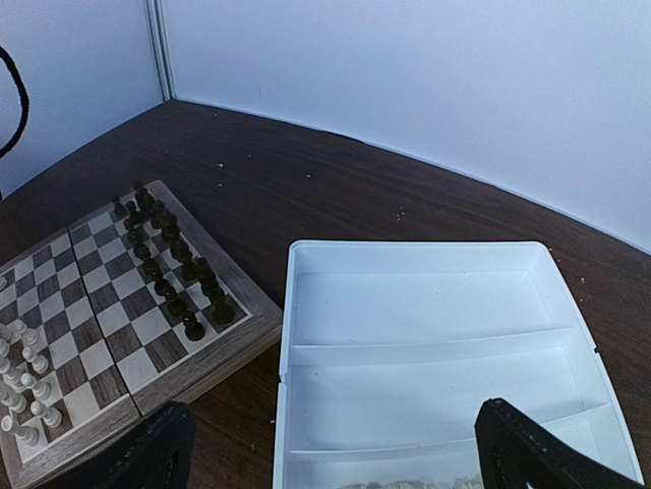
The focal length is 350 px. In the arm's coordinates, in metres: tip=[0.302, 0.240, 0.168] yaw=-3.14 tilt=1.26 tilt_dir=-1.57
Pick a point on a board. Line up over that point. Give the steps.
Board: pixel (123, 359)
Going straight down, the gripper lands: below the picture
Gap right in the picture ≈ -0.171 m
Gap up in the picture ≈ 0.081 m
Picture right, in the arm's axes = (cos(yaw), sin(yaw)) = (cos(-3.14), sin(-3.14)) = (-1.000, -0.002)
Picture up, in the arm's axes = (-sin(yaw), cos(yaw)) = (0.002, -1.000)
Move = gap right × picture right + gap up × picture up = -0.171 × (-1.000, -0.002) + 0.081 × (0.002, -1.000) = (0.171, -0.081) m
Goal = tip + move = (0.302, 0.240) + (0.171, -0.081) = (0.473, 0.159) m
Distance to move = √(0.171² + (-0.081)²) = 0.189 m
Lined up before the move (within 0.02 m)? 0.189 ≥ 0.02, so no
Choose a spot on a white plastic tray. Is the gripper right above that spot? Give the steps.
White plastic tray: pixel (405, 333)
Going straight down, the gripper lands: below the picture
Gap right in the picture ≈ 0.063 m
Gap up in the picture ≈ 0.133 m
Picture right, in the arm's axes = (cos(yaw), sin(yaw)) = (cos(-3.14), sin(-3.14)) = (-1.000, -0.002)
Picture up, in the arm's axes = (-sin(yaw), cos(yaw)) = (0.002, -1.000)
Move = gap right × picture right + gap up × picture up = 0.063 × (-1.000, -0.002) + 0.133 × (0.002, -1.000) = (-0.063, -0.133) m
Goal = tip + move = (0.302, 0.240) + (-0.063, -0.133) = (0.239, 0.107) m
Distance to move = √((-0.063)² + (-0.133)²) = 0.147 m
Lined up (within 0.02 m)? 0.147 ≥ 0.02, so no
